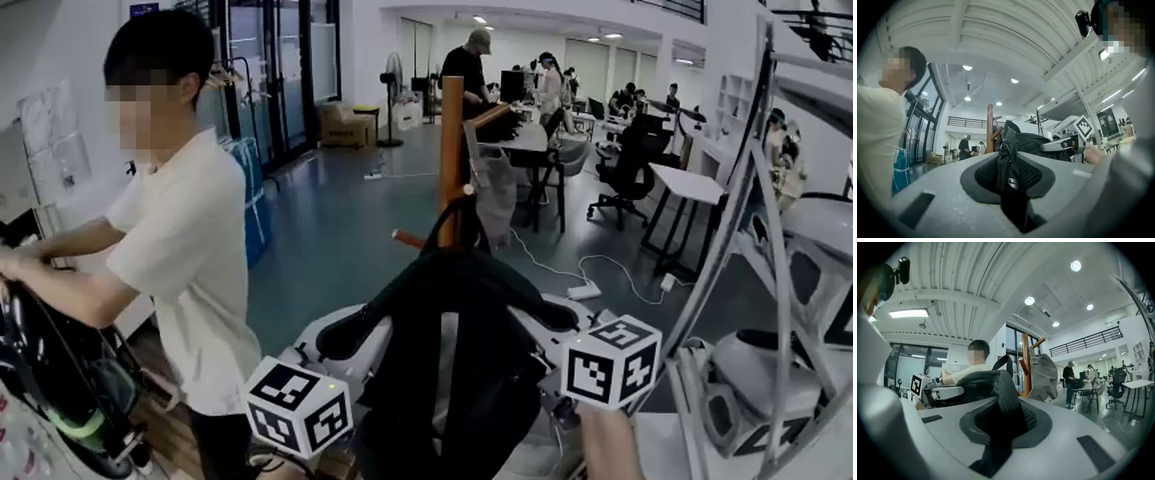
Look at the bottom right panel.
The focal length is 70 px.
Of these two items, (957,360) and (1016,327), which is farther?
(1016,327)

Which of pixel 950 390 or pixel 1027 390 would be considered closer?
pixel 950 390

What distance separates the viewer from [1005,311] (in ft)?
3.70

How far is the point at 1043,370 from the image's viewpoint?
0.24 meters

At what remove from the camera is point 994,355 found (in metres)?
3.14

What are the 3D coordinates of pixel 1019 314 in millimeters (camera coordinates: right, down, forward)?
(790, -3007, 3986)

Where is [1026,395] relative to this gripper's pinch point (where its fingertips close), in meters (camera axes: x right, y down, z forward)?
(0.084, 0.085, 0.159)

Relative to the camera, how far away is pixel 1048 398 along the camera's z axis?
216 millimetres

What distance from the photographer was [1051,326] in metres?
4.80

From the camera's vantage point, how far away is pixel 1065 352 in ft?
15.39

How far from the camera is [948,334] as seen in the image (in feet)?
6.70

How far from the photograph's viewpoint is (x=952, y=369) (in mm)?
1818

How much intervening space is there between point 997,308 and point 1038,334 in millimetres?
5281

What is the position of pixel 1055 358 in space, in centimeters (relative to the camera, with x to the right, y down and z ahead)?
(419.8, -26.6, 549.2)

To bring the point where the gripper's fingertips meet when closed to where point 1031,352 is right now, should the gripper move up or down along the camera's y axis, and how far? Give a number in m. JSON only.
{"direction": "up", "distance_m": 0.090}

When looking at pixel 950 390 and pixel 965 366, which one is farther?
pixel 965 366

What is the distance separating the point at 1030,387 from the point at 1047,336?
23.507ft

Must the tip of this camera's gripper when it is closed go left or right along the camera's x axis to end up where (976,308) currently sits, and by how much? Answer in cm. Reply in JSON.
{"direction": "left", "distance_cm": 66.5}

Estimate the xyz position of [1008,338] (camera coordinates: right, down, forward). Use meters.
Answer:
(0.099, -1.415, 4.181)

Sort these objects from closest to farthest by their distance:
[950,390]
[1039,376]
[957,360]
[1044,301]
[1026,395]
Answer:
[950,390], [1039,376], [1026,395], [957,360], [1044,301]

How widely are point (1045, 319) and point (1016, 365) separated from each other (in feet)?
13.08

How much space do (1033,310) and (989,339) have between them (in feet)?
12.20

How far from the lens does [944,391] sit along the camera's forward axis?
14.3cm

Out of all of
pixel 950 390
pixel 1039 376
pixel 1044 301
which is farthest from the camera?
pixel 1044 301

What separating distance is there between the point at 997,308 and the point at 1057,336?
6332 mm

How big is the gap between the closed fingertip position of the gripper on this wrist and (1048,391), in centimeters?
18.5

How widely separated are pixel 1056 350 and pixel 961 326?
6.79 meters
